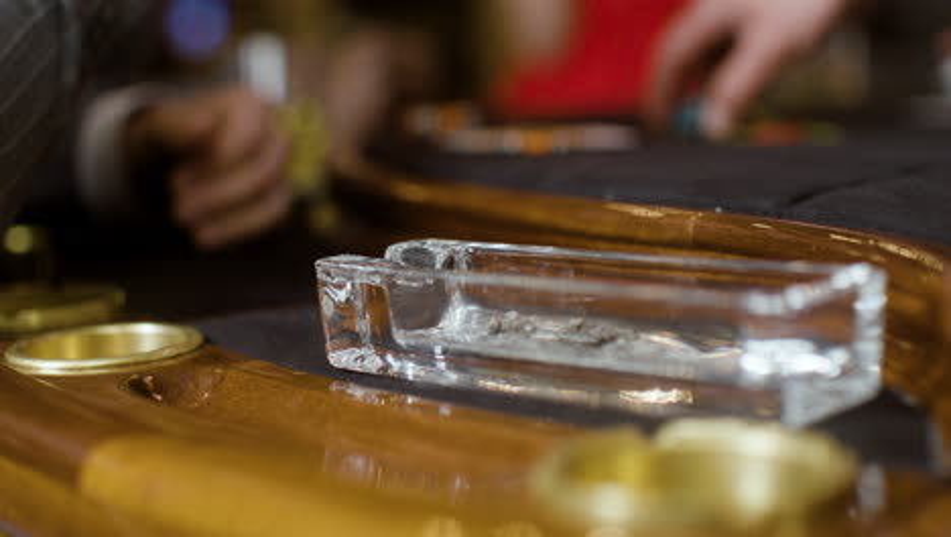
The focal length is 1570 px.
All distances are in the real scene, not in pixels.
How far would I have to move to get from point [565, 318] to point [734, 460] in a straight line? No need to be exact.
About 0.09 metres.
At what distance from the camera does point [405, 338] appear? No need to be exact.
About 0.48 metres.
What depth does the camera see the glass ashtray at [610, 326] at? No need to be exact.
About 0.46 metres.
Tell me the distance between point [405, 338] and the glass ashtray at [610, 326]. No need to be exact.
About 0.07 metres.
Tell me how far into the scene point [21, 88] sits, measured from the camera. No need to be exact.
About 0.50 metres.
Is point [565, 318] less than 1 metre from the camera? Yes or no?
Yes.
